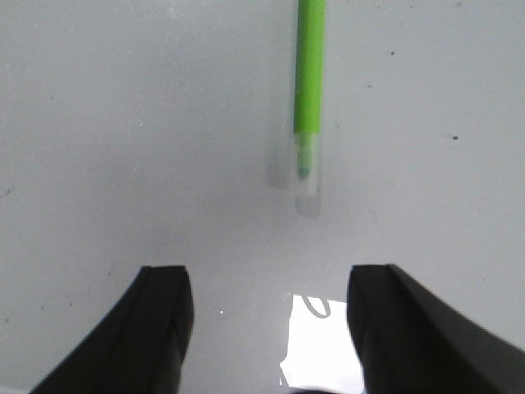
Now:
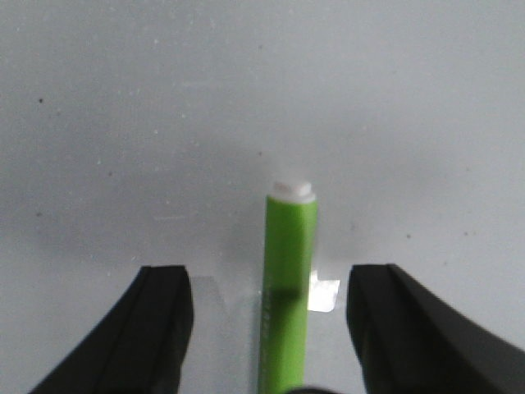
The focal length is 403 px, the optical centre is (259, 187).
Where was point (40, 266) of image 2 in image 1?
[175, 32]
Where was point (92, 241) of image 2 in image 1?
[202, 19]
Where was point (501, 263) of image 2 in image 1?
[431, 32]
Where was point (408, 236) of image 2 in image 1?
[376, 17]
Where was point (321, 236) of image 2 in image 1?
[326, 17]
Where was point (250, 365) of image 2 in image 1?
[288, 93]
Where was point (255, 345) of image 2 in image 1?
[290, 81]
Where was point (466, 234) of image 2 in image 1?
[408, 16]
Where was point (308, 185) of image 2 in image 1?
out of view
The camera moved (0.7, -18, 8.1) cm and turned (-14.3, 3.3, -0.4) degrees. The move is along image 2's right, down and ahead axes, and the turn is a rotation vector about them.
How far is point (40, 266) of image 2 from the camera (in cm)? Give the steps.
Same point in image 1: (175, 32)
Lens distortion: small
Corrected for the turn = (175, 32) rotated by (14.3, -3.3, 0.4) degrees = (138, -103)
Disparity in y = -103 − 266 = -369 px
Pixels from centre = -103 − 187 = -290 px
Depth = (focal length × move down − pixels from centre × move ahead) / disparity = (403 × (-18) − (-290) × 8.1) / (-369) = (-7254 − (-2349)) / (-369) = -4905 / (-369) = 13.3 cm
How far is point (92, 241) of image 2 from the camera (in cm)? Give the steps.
Same point in image 1: (202, 19)
Lens distortion: small
Corrected for the turn = (202, 19) rotated by (14.3, -3.3, 0.4) degrees = (169, -119)
Disparity in y = -119 − 241 = -360 px
Pixels from centre = -119 − 187 = -306 px
Depth = (focal length × move down − pixels from centre × move ahead) / disparity = (403 × (-18) − (-306) × 8.1) / (-360) = (-7254 − (-2478.6)) / (-360) = -4775.4 / (-360) = 13.3 cm
